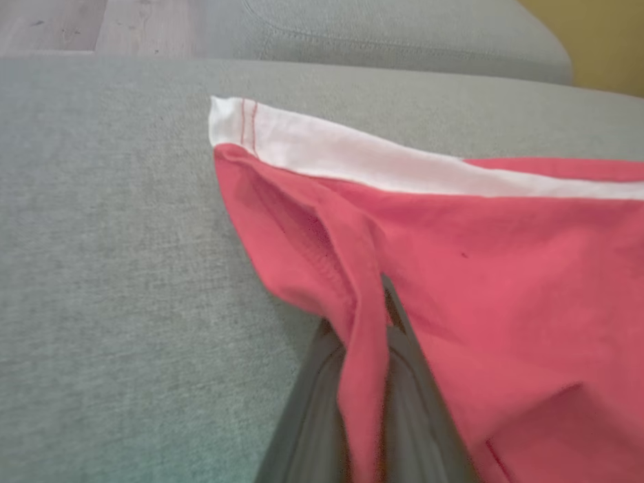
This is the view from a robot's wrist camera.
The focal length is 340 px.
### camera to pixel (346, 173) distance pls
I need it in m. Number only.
0.148

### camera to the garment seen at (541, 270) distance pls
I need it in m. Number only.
0.127

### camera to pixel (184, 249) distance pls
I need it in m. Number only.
0.131

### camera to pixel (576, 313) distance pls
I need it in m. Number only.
0.118

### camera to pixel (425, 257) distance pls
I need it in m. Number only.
0.132

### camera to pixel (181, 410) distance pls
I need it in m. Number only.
0.099

